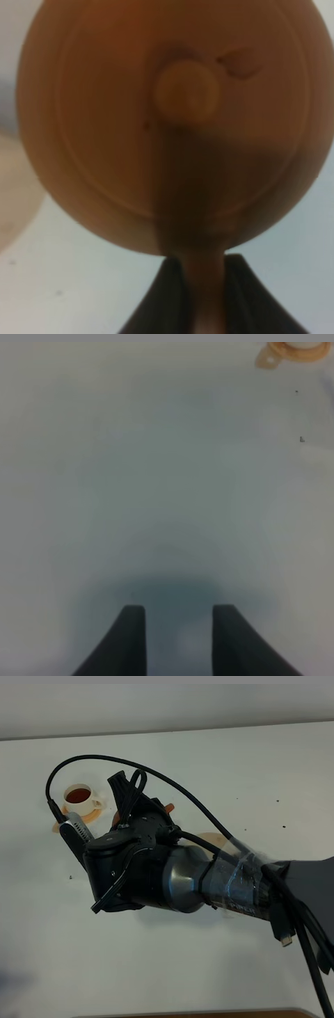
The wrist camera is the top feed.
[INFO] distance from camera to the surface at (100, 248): 36 centimetres.
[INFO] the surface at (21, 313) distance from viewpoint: 35 centimetres.
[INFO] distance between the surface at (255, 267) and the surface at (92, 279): 22 centimetres.
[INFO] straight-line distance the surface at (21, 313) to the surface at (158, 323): 30 centimetres.
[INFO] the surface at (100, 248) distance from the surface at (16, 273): 8 centimetres.
